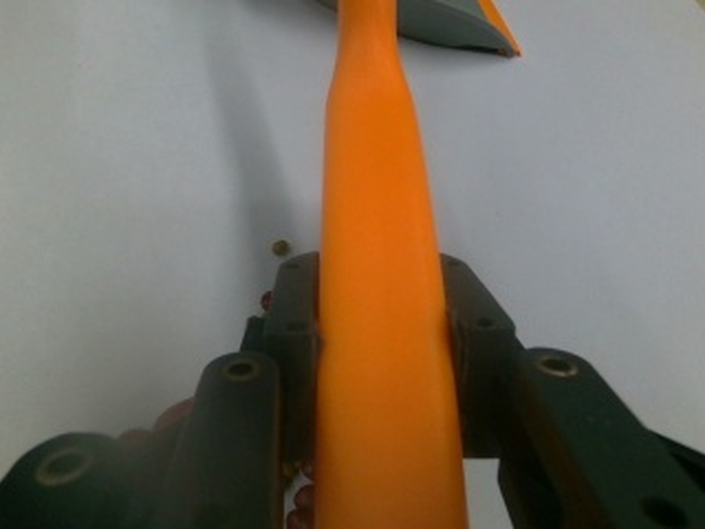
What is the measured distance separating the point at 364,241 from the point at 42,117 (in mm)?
158

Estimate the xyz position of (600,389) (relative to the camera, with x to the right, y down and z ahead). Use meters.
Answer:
(0.033, 0.017, 0.066)

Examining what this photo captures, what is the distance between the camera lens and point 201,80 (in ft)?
0.670

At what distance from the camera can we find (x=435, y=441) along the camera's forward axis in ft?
0.228

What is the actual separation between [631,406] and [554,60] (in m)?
0.197

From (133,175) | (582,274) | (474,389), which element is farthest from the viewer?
(582,274)

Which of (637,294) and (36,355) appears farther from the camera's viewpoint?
(637,294)

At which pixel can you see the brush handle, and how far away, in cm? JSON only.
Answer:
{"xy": [377, 221], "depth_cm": 8.7}

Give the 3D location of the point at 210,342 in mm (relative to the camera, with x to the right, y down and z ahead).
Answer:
(-43, 23, 141)

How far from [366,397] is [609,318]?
140mm

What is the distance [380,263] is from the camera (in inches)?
3.31

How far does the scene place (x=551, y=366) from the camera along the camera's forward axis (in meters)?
0.072

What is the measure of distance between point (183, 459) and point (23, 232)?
13.3 centimetres

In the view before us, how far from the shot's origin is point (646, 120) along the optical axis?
0.849 feet

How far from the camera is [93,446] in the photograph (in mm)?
58

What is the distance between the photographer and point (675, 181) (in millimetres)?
234

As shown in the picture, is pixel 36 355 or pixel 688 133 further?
pixel 688 133

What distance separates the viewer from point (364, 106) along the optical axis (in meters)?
0.097
